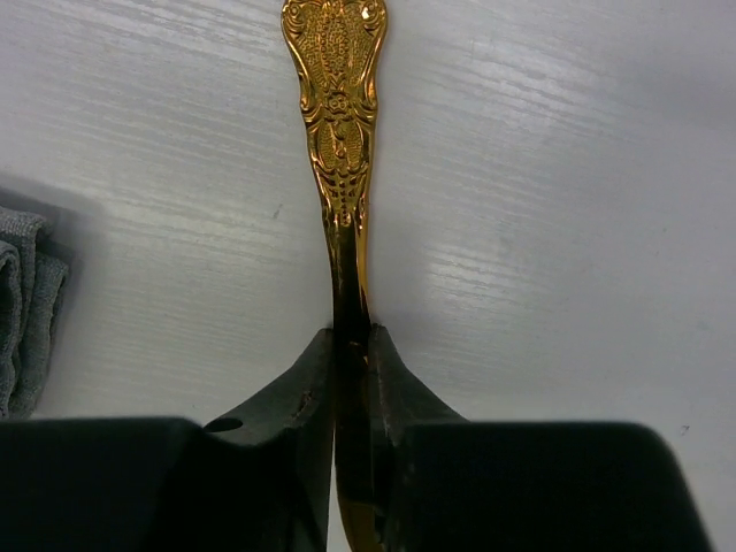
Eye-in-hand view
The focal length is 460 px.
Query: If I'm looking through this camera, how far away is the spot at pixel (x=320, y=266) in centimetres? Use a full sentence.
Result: Seen from the camera, the spot at pixel (x=320, y=266) lies at a depth of 13.8 centimeters.
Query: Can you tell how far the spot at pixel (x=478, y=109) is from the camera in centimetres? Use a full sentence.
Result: The spot at pixel (x=478, y=109) lies at roughly 12.1 centimeters from the camera.
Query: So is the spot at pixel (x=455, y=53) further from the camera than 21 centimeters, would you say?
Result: No.
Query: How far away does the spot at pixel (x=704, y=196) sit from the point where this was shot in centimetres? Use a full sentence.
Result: The spot at pixel (x=704, y=196) sits 13.0 centimeters from the camera.
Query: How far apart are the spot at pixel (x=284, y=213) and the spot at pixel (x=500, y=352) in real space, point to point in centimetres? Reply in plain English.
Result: Straight-line distance, the spot at pixel (x=284, y=213) to the spot at pixel (x=500, y=352): 8.3 centimeters.
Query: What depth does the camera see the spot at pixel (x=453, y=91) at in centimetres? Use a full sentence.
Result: Relative to the camera, the spot at pixel (x=453, y=91) sits at a depth of 11.9 centimeters.
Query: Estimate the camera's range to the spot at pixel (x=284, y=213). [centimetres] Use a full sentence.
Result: The camera is separated from the spot at pixel (x=284, y=213) by 13.1 centimeters.
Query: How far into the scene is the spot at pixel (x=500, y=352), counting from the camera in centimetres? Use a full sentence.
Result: From the look of it, the spot at pixel (x=500, y=352) is 15.0 centimeters from the camera.
